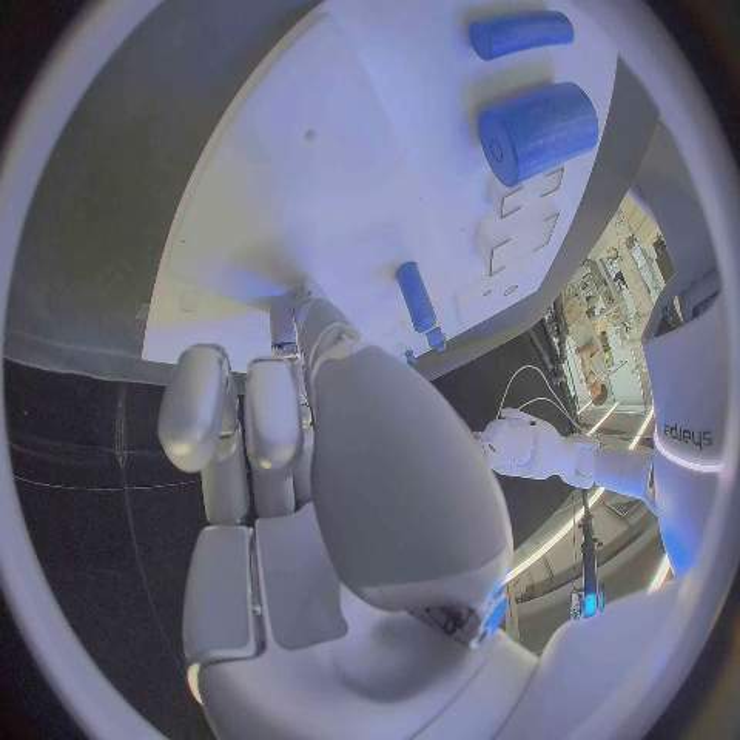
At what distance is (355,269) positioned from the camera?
141mm

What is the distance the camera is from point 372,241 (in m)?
0.123

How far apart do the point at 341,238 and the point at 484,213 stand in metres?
0.107

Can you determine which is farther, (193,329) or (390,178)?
(193,329)

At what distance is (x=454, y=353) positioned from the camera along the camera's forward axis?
0.506 meters

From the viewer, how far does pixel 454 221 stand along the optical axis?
0.124 metres

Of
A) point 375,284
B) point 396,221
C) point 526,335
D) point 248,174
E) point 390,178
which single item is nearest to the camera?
point 248,174

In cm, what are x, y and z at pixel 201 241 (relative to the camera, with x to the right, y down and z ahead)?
(-8.1, -5.2, 7.8)

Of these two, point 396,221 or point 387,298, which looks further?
point 387,298

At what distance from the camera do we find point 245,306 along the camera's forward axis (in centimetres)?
13.8

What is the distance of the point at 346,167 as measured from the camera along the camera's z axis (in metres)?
0.078

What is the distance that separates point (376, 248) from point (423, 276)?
0.061 metres

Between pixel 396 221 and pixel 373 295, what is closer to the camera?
pixel 396 221

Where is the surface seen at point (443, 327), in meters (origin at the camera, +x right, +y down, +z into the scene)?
(0.120, -0.050, 0.293)

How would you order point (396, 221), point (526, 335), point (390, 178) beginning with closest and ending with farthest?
point (390, 178), point (396, 221), point (526, 335)

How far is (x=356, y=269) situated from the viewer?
5.57 inches

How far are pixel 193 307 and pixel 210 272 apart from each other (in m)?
0.038

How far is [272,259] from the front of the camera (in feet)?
0.358

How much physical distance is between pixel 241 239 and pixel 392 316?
0.536 feet

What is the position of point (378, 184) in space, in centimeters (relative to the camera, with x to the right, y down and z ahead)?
(0.8, -7.6, 9.0)

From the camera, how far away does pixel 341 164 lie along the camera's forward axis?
3.01 inches

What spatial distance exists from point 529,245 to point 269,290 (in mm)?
212

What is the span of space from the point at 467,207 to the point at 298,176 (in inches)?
4.32
